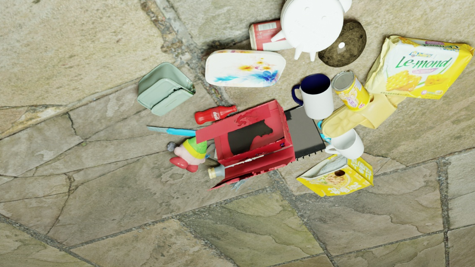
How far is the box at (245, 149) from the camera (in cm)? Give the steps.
Opposite edges: (198, 142), (284, 113)
Physical span ≈ 24.3 cm
Span in the image = √((284 − 198)² + (142 − 113)²) = 91 px
Focal length ≈ 390 px
Distance from the camera = focal length × physical span ÷ span in the image = 390 × 24.3 ÷ 91 = 104.1 cm
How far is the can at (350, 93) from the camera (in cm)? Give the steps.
Opposite edges: (337, 73), (364, 108)
Physical span ≈ 11.7 cm
Span in the image = √((364 − 337)² + (108 − 73)²) = 44 px
Distance from the camera = focal length × physical span ÷ span in the image = 390 × 11.7 ÷ 44 = 103.7 cm
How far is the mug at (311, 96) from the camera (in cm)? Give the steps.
Opposite edges: (314, 73), (314, 119)
Physical span ≈ 12.4 cm
Span in the image = 119 − 73 = 46 px
Distance from the camera = focal length × physical span ÷ span in the image = 390 × 12.4 ÷ 46 = 105.1 cm
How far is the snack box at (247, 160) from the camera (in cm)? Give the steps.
Opposite edges: (214, 149), (264, 155)
Physical span ≈ 15.4 cm
Span in the image = √((264 − 214)² + (155 − 149)²) = 50 px
Distance from the camera = focal length × physical span ÷ span in the image = 390 × 15.4 ÷ 50 = 120.1 cm
